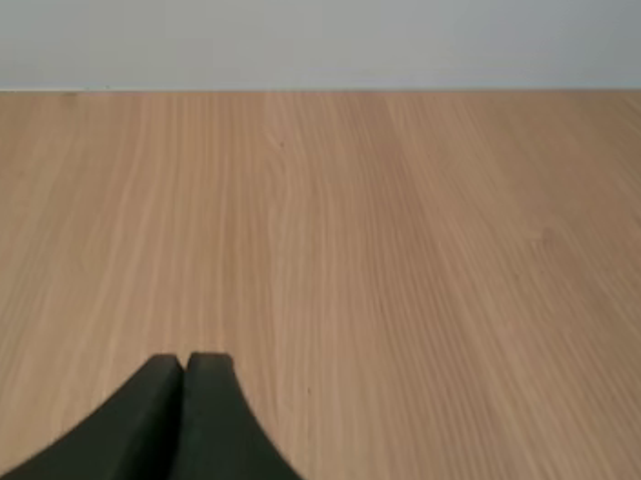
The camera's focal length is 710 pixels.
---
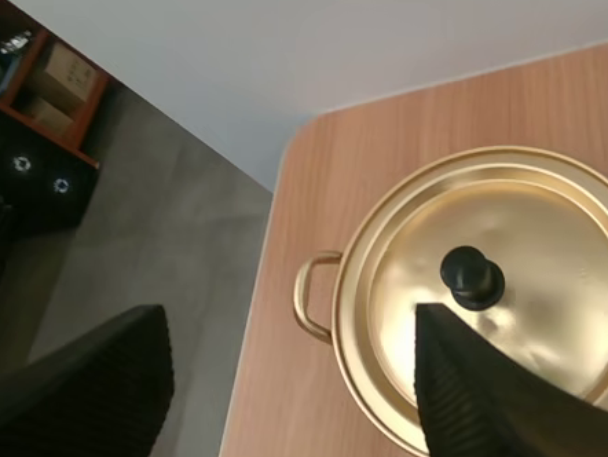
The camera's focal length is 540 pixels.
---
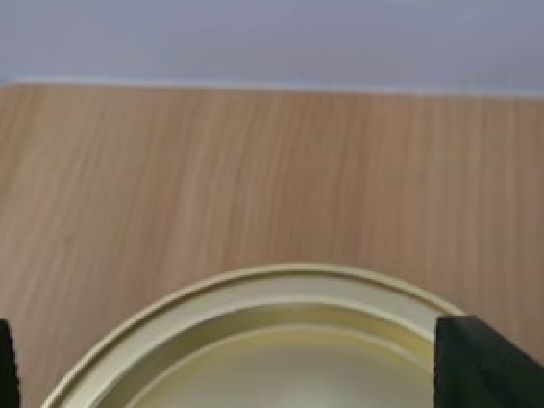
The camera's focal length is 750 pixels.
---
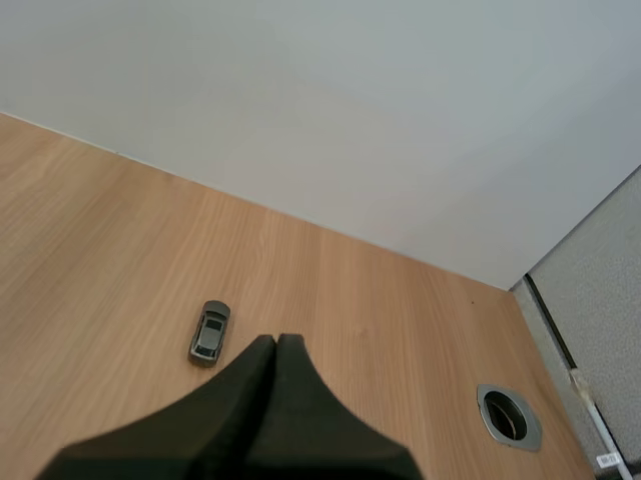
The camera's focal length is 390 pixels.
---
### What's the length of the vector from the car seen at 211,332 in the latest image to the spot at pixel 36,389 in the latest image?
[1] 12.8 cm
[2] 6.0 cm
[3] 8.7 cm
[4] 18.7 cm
1

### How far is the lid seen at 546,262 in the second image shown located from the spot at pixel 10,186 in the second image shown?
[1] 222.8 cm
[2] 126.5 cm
1

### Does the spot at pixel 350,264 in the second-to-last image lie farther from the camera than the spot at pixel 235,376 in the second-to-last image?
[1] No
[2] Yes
2

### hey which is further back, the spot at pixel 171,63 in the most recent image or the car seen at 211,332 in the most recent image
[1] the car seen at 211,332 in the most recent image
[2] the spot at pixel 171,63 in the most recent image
2

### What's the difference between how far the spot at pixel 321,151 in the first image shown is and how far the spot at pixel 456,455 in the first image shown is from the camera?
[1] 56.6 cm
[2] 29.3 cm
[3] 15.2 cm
3

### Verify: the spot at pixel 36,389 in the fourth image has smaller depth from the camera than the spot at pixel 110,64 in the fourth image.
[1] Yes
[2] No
1

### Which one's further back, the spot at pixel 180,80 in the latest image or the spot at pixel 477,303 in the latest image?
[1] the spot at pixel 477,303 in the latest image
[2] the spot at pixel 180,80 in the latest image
1

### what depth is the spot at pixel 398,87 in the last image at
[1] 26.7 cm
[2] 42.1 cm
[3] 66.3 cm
2

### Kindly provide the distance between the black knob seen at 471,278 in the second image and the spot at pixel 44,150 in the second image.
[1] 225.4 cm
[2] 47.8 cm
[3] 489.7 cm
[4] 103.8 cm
1

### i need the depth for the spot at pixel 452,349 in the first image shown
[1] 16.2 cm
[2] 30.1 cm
2

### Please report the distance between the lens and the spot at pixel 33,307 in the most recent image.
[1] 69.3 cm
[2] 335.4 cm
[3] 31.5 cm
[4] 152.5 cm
3

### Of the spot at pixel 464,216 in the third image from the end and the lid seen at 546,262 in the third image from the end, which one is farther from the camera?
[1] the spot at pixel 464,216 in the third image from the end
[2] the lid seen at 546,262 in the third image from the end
1

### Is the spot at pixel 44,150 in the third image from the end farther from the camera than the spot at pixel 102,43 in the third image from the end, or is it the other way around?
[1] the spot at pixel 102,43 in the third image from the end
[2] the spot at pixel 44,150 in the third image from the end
2

